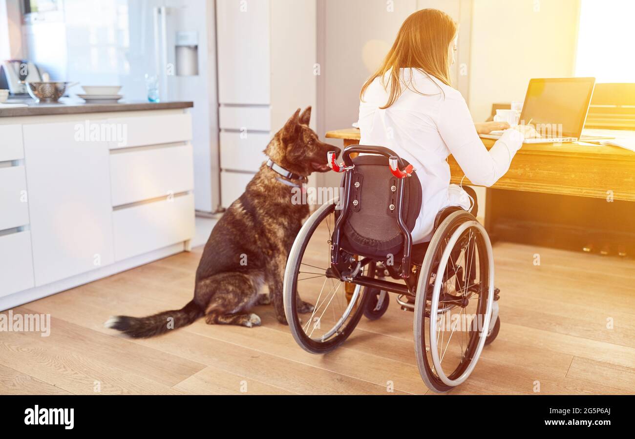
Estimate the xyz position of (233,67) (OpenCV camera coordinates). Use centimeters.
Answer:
(-64, -117, 440)

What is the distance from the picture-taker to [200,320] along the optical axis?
261 cm

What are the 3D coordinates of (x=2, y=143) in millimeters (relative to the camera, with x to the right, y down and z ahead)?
(-1411, -340, 2559)

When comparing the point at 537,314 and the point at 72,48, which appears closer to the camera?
the point at 537,314

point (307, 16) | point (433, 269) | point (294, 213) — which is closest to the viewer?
point (433, 269)

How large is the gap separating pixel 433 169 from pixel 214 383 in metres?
1.07

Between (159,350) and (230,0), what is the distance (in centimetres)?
298

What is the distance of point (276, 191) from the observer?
8.32 feet

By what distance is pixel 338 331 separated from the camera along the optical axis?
2.34 metres

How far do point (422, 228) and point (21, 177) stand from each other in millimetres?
1893

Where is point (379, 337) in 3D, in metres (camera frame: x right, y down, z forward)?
(0.26, 0.50, 2.44)

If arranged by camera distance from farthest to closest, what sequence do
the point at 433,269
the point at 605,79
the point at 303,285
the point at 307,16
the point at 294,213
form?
the point at 307,16
the point at 605,79
the point at 303,285
the point at 294,213
the point at 433,269

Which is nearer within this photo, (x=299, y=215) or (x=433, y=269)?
(x=433, y=269)

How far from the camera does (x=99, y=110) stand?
2980 millimetres

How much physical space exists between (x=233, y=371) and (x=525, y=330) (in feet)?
4.23

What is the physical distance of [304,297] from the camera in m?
2.93

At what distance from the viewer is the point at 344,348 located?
7.64ft

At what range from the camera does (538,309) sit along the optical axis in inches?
109

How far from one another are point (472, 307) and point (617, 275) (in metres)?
1.06

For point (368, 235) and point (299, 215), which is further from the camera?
point (299, 215)

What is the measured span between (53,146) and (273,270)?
1264mm

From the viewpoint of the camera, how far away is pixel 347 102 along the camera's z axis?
4.71 metres
